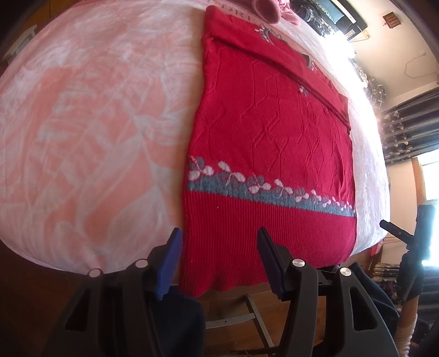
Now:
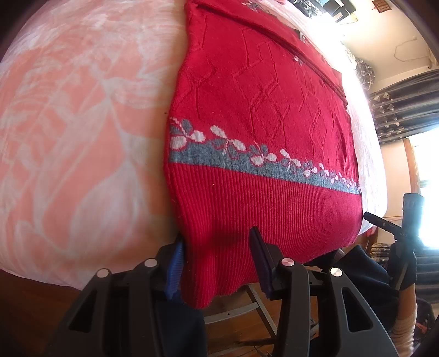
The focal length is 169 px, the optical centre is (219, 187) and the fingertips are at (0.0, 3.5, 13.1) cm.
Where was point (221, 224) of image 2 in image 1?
[221, 236]
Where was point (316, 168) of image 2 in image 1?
[308, 194]
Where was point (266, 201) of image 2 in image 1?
[258, 222]
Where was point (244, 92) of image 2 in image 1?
[247, 131]
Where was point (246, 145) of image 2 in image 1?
[245, 176]
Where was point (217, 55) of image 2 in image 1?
[228, 95]
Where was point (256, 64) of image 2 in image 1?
[261, 102]
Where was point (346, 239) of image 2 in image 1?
[337, 257]
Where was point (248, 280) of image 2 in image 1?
[242, 282]
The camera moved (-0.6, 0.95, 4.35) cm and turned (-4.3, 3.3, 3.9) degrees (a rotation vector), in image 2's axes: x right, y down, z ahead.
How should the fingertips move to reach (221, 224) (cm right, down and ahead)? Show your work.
Match in image 1: (221, 236)
Lens distortion: small
With the camera's turn undone = (221, 236) rotated by (4.3, -3.3, -3.9) degrees = (214, 223)
Disparity in x = 214 - 221 = -7 px, too small to triangulate
Depth by eye ~ 12.0 cm
Right of the camera = (x - centre x) * depth / focal length = (221 - 219) * 12.0 / 169 = 0.1 cm
Down from the camera = (y - centre y) * depth / focal length = (224 - 187) * 12.0 / 169 = 2.6 cm
From the fingertips = (right, down, depth) - fingertips = (0.1, 2.6, 12.0) - (0.0, 3.5, 13.1) = (0.1, -0.9, -1.1) cm
Between the fingers? maybe
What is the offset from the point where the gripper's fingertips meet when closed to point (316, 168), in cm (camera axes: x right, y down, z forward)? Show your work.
Match in image 1: (308, 194)
Lens distortion: too large to triangulate
Depth by eye ~ 19.2 cm
Right of the camera ~ 12.7 cm
Down from the camera ~ -2.4 cm
From the fingertips = (right, down, depth) - fingertips = (12.7, -2.4, 19.2) - (0.0, 3.5, 13.1) = (12.7, -5.9, 6.1) cm
Between the fingers? no
